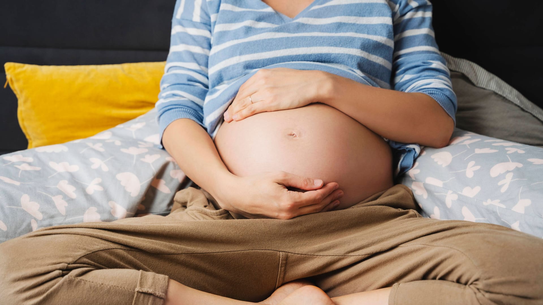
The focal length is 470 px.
- Estimate depth: the yellow velvet pillow seen at (81,97). Measure in m. Format: JSON
- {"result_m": 0.921}
- How much farther from the camera is point (145,73) than point (223,50)? Measure in m. Format: JSON
- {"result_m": 0.191}
- How far back from the lens is point (322,9)? Measure in m. Format: JSON
- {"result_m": 0.775}
- What is the Euclidean distance between point (223,50) and the yellow velvet pillow seen at (81,97)? Measure in m. Format: JSON
- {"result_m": 0.331}
- How far is point (537,5) from where the picture was taken? Measure in m. Format: JSON
- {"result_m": 0.971}
